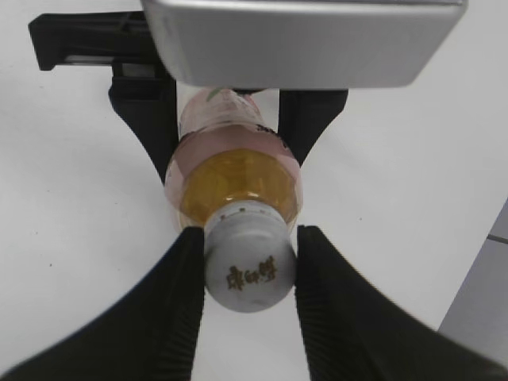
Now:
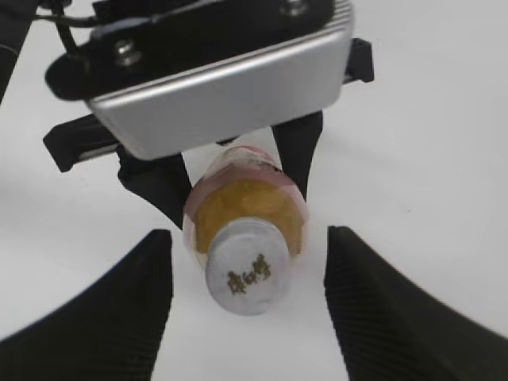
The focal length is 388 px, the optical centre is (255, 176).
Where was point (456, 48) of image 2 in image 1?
[456, 82]
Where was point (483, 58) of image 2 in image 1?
[477, 99]
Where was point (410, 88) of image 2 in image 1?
[404, 106]
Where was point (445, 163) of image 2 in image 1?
[412, 187]
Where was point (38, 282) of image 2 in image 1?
out of view
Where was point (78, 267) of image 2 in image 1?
[14, 184]
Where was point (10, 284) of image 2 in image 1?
out of view
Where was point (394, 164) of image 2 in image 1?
[366, 174]
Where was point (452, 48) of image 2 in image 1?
[453, 80]
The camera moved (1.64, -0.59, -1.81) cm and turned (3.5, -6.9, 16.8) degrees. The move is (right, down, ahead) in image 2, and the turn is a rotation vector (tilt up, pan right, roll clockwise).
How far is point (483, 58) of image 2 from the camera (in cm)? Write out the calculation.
Same point in image 1: (477, 99)
Lens distortion: small
Without the rotation = (477, 99) rotated by (-3.5, 6.9, -16.8) degrees = (508, 47)
Shift in x = 508 - 483 = 25 px
Pixels from centre = 508 - 255 = 253 px
Depth = (focal length · move right - pixels from centre · move ahead) / shift = (388 · 1.64 - 253 · (-1.81)) / 25 = (636.32 - (-457.93)) / 25 = 1094.25 / 25 = 43.8 cm
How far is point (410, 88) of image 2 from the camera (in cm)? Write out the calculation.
Same point in image 1: (404, 106)
Lens distortion: small
Without the rotation = (404, 106) rotated by (-3.5, 6.9, -16.8) degrees = (433, 79)
Shift in x = 433 - 410 = 23 px
Pixels from centre = 433 - 255 = 178 px
Depth = (focal length · move right - pixels from centre · move ahead) / shift = (388 · 1.64 - 178 · (-1.81)) / 23 = (636.32 - (-322.18)) / 23 = 958.5 / 23 = 41.7 cm
